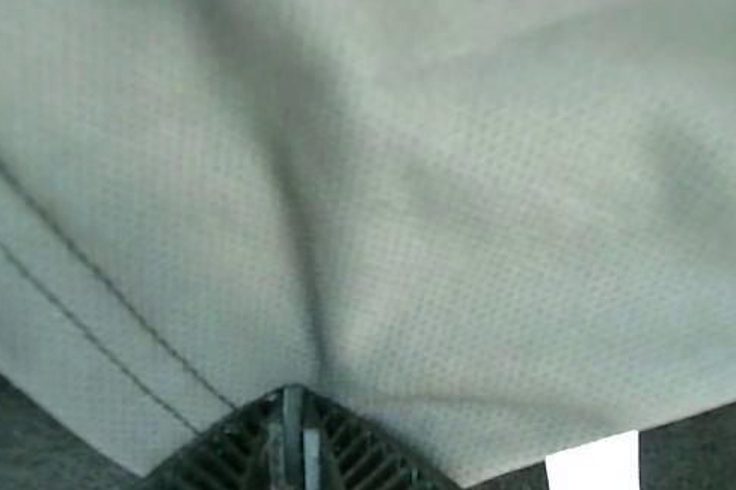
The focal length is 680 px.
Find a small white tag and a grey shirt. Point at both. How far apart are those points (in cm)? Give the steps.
Small white tag: at (594, 469), depth ≈ 12.8 cm
Grey shirt: at (496, 232), depth ≈ 12.5 cm
Difference across the image ≈ 4.8 cm
Depth difference = 12.8 - 12.5 = 0.3 cm
Distance = √(difference across the image² + depth difference²) = √(4.8² + 0.3²) = 4.8 cm
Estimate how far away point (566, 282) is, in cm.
12.7
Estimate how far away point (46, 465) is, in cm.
13.2
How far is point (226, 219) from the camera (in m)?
0.122
